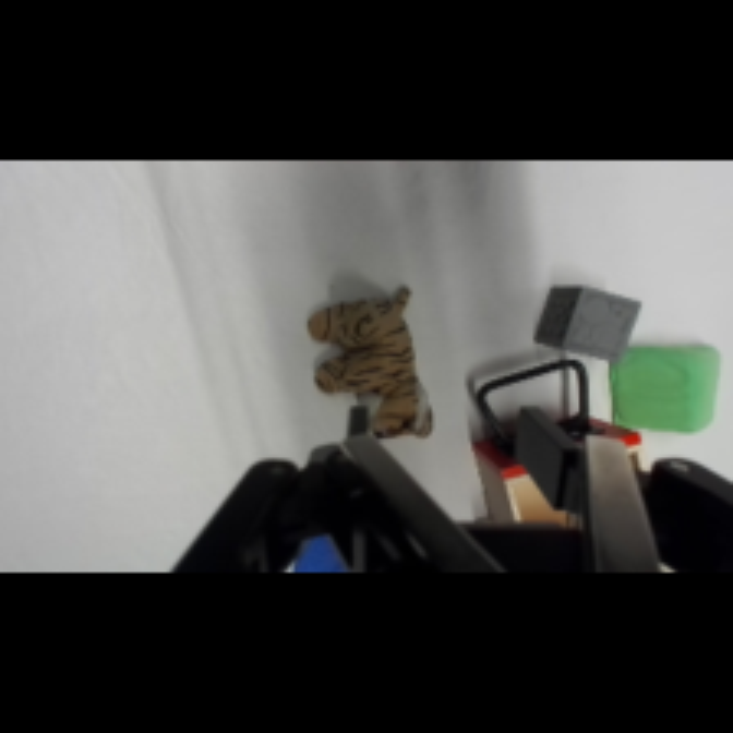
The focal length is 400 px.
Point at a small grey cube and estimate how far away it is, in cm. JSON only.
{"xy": [587, 319], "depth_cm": 33.9}
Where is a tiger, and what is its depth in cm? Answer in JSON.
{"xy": [374, 364], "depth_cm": 33.0}
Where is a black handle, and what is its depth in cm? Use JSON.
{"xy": [531, 391], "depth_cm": 39.9}
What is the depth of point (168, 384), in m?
0.380
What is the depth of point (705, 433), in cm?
41.7
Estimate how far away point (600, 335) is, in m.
0.343
